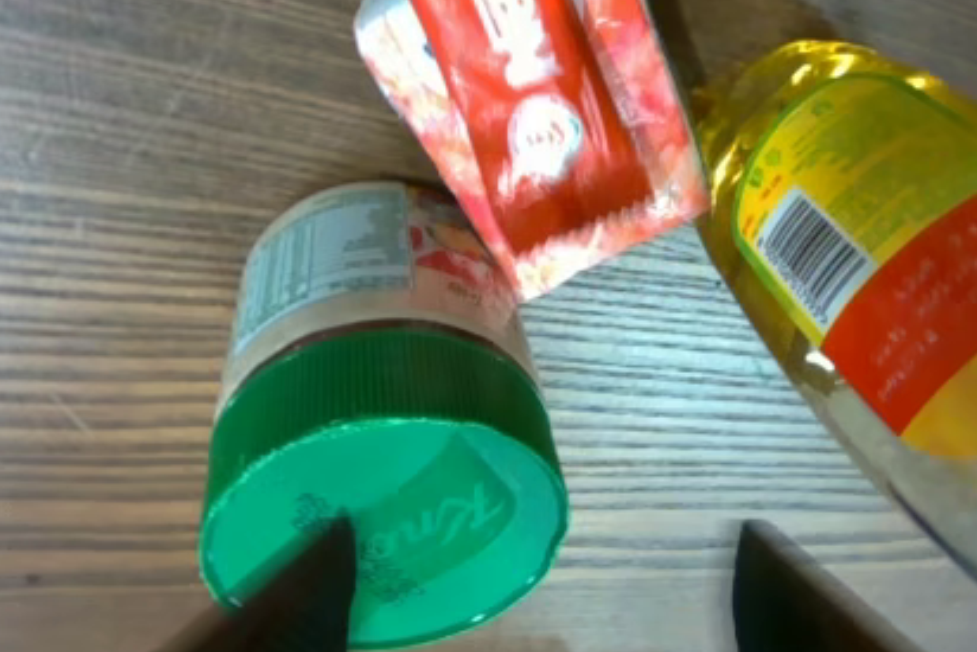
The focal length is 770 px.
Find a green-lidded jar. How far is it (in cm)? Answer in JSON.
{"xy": [385, 420], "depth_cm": 12.1}
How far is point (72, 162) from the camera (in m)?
0.171
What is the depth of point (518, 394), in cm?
13.8
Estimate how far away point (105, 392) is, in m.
0.206
